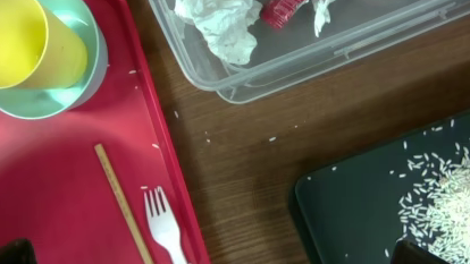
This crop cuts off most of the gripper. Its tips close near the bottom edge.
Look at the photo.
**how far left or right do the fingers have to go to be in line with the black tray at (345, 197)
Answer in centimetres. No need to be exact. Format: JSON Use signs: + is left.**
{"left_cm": -11}

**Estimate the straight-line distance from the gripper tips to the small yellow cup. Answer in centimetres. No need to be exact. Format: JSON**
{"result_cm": 29}

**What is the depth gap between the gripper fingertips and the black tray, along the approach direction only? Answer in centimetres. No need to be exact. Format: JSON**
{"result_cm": 19}

